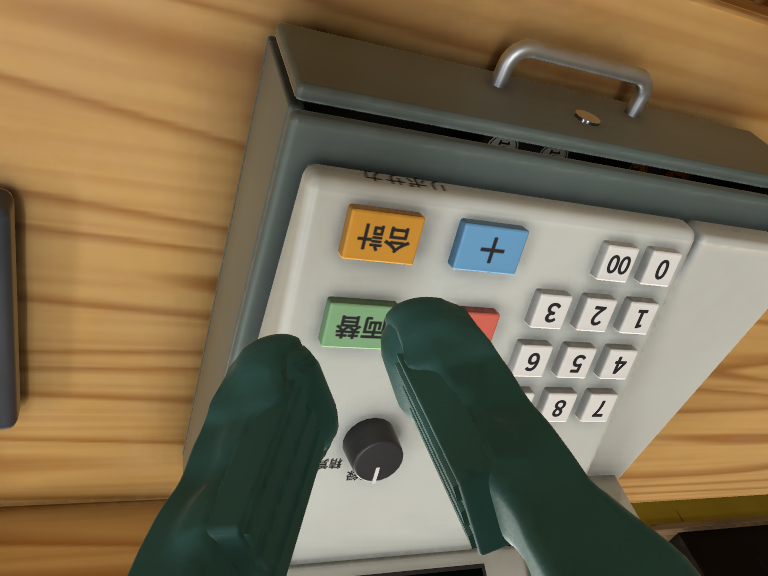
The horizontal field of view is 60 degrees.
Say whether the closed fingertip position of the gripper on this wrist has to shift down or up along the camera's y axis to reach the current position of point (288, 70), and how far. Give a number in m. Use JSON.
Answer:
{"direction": "up", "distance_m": 0.119}

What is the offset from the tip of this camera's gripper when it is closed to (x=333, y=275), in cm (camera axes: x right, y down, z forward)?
(-2.0, -2.1, 20.4)

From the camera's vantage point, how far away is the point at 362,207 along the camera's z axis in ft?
1.015

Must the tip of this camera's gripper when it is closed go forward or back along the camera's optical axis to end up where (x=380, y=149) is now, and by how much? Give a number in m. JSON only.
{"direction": "forward", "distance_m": 0.197}

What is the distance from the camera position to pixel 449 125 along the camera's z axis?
0.332 meters

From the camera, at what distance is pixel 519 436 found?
0.086m

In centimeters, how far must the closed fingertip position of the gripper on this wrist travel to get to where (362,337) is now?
21.8

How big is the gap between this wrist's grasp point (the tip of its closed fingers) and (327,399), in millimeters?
9

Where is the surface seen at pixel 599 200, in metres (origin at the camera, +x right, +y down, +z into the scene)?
(0.123, -0.050, 0.377)

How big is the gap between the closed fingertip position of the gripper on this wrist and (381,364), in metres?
0.240

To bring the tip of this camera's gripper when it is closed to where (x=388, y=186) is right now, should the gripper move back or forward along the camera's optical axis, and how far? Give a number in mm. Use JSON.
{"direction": "forward", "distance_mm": 195}

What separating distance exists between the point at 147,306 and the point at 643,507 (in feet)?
8.274

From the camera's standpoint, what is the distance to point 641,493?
89.5 centimetres

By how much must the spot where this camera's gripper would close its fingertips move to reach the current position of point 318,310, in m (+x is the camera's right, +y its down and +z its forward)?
(-0.028, -0.003, 0.210)

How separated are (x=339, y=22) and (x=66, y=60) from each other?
0.487 ft

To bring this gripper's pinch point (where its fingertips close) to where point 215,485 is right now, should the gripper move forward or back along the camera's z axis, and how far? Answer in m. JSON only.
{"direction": "back", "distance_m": 0.029}

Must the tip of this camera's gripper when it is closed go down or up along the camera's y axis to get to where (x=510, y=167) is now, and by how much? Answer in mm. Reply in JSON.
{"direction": "up", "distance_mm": 77}

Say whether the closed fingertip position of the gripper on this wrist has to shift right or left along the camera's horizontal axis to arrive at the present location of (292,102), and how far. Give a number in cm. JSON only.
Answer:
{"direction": "left", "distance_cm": 3.8}

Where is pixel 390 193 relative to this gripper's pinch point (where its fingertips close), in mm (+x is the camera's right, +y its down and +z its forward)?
(8, -60, 194)

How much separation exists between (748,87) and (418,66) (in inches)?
10.59
